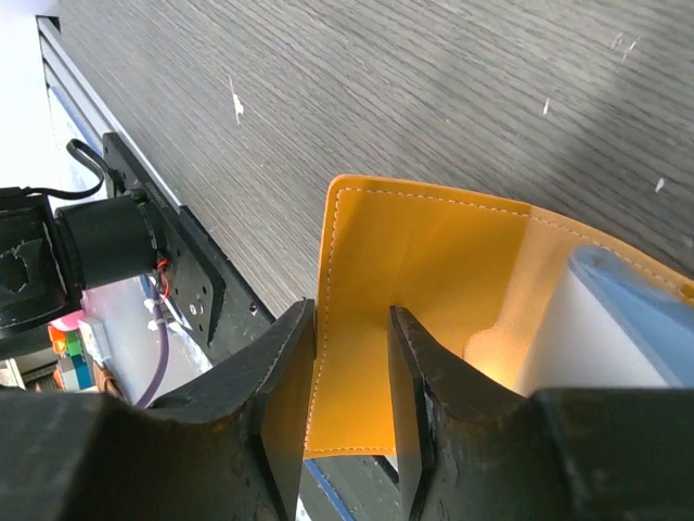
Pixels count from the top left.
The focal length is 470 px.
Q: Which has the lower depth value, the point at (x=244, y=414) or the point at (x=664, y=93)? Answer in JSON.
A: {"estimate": "point at (x=244, y=414)"}
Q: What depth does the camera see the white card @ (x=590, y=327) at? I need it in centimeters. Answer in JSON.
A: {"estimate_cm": 12}
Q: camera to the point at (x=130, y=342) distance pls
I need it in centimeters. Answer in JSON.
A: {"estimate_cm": 56}
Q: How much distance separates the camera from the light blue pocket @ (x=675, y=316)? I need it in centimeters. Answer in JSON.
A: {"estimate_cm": 10}
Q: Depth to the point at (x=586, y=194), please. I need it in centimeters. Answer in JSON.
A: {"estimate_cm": 12}
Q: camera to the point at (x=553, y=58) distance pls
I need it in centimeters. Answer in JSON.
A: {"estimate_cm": 12}
